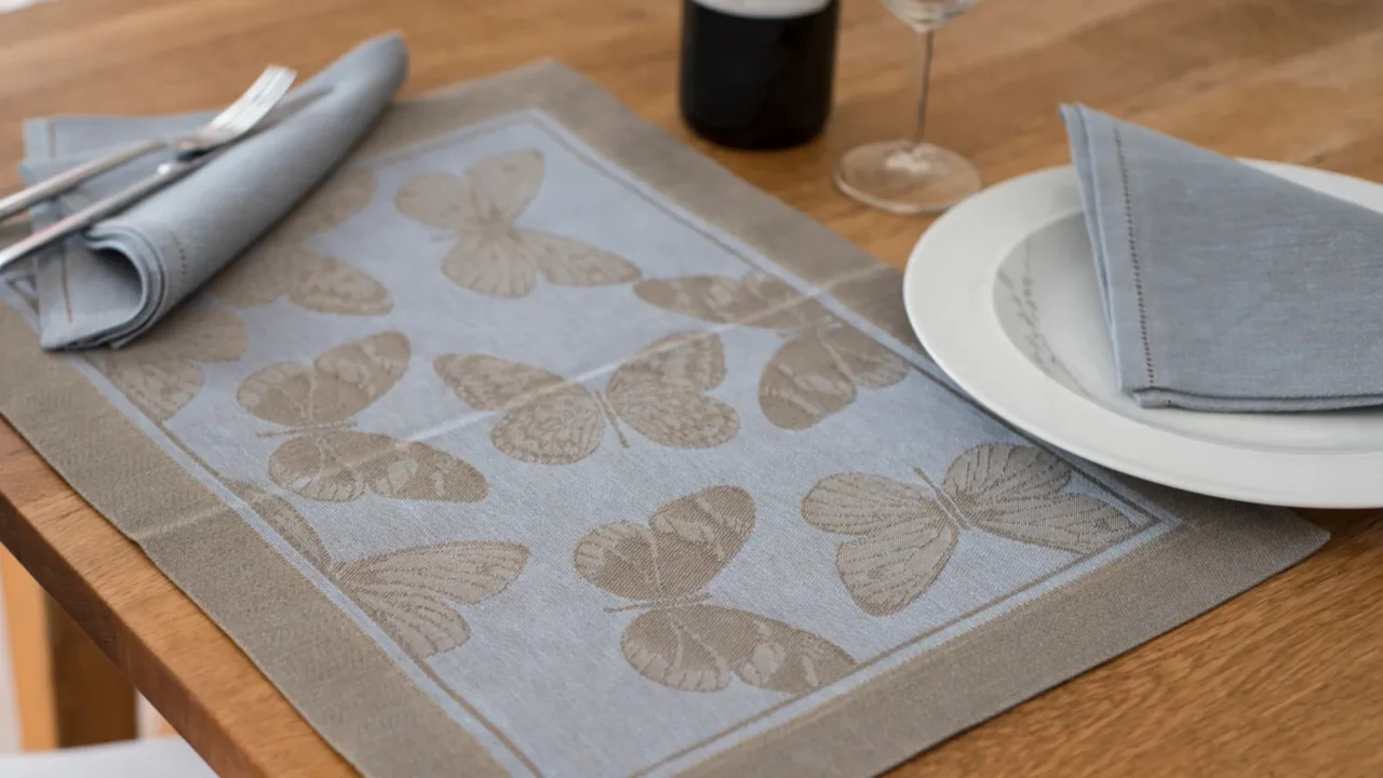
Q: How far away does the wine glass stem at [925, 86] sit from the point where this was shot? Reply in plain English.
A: 117.0 cm.
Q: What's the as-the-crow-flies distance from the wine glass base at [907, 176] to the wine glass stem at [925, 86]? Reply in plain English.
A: roughly 4.7 cm
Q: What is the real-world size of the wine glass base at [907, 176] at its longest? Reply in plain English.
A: Probably 7.2 cm.
